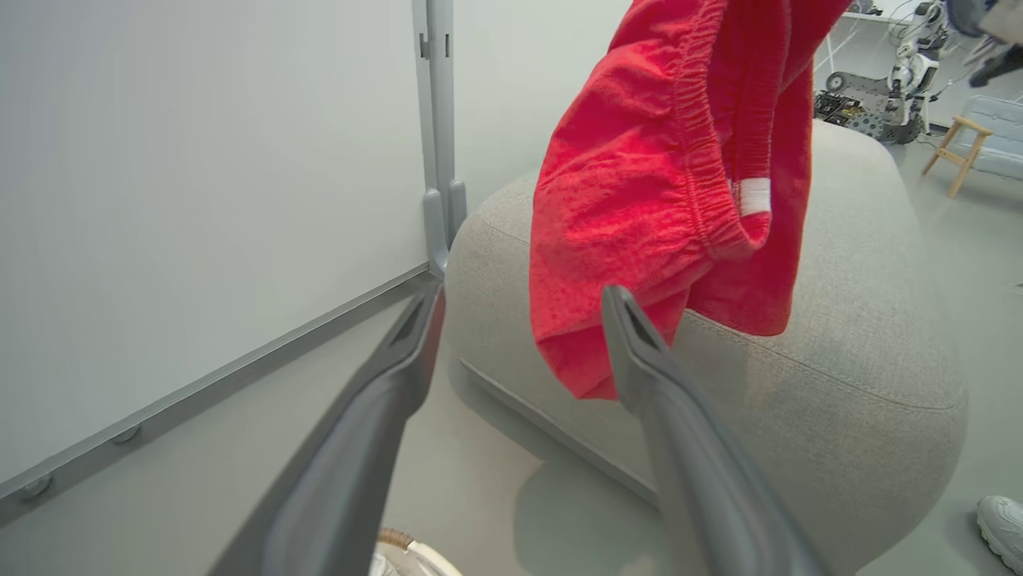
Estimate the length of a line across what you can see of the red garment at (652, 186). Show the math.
Actual size ~ 14.4 cm
Endpoints: (542, 166), (803, 215)
Size in the image = sqrt((803 - 542)**2 + (215 - 166)**2) = 266 px
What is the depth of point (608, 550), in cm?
47.8
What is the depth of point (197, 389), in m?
0.55
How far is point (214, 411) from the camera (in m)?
0.59
